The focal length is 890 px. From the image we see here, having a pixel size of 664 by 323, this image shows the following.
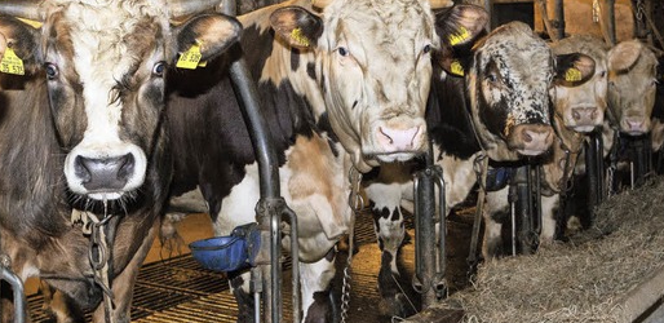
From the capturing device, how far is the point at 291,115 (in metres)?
4.57

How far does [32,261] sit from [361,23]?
1.77 meters

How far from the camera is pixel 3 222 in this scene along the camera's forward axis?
3.58 metres

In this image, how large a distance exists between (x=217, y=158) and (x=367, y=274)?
303 centimetres

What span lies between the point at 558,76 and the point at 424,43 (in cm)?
251

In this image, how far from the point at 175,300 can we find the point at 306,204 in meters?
2.19

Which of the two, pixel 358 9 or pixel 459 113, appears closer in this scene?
pixel 358 9

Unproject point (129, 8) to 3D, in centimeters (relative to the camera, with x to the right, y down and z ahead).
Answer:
(-75, -57, 329)

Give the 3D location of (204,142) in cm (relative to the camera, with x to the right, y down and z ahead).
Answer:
(-65, -10, 457)

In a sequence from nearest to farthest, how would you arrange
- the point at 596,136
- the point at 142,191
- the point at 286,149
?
the point at 142,191 → the point at 286,149 → the point at 596,136

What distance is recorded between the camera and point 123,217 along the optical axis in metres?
3.78

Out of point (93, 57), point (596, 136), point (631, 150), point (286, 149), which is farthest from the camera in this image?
point (631, 150)

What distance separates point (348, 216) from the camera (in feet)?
14.9

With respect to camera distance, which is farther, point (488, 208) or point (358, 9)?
point (488, 208)

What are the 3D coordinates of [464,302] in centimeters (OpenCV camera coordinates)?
(61, 65, 413)

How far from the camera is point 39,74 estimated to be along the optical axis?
12.3ft

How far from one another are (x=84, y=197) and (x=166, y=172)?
0.55 meters

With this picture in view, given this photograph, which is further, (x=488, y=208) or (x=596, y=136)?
(x=596, y=136)

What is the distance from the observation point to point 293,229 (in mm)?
3426

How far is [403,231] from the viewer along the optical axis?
19.4ft

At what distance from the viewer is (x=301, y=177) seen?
451 centimetres

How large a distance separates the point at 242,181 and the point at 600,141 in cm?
439

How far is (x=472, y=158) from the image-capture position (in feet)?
20.3
